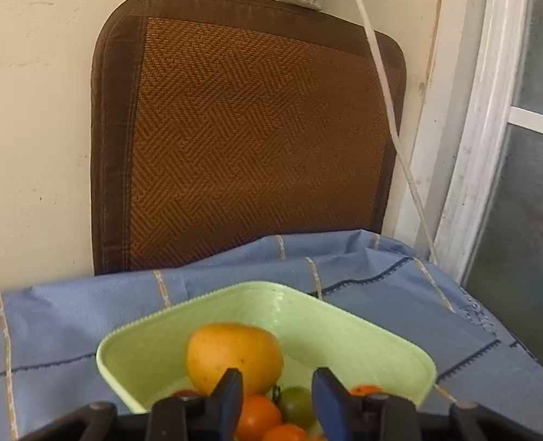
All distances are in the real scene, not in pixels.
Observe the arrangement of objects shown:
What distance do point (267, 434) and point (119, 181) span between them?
0.828ft

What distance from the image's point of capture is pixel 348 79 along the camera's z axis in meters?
0.437

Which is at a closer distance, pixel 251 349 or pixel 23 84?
pixel 251 349

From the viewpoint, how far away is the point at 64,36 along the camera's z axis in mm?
290

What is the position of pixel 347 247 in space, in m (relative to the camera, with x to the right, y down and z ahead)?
(0.097, 0.034, 0.515)

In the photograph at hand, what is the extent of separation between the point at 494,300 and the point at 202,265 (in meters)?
0.397

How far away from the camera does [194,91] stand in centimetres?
35.1

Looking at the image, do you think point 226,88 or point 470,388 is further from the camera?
point 226,88

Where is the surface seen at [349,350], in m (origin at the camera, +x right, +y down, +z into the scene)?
(0.060, 0.098, 0.293)

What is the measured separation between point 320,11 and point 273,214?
236mm

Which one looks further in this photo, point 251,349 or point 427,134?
point 427,134

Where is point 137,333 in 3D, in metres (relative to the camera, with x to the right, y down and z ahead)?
(-0.090, 0.073, 0.252)

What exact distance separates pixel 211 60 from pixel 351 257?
273 mm

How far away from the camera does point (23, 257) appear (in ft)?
1.093

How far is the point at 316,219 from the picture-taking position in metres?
0.490

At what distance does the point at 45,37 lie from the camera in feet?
0.923

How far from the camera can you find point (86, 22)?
0.969 ft

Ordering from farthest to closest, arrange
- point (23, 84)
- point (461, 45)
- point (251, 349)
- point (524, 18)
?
point (461, 45) → point (524, 18) → point (23, 84) → point (251, 349)

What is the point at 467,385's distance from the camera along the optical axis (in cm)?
30.2

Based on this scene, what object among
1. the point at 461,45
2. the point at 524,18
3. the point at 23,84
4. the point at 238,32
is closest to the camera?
the point at 23,84

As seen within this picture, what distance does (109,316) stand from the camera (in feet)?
1.094

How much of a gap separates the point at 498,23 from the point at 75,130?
0.522 metres

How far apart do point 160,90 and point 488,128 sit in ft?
1.314
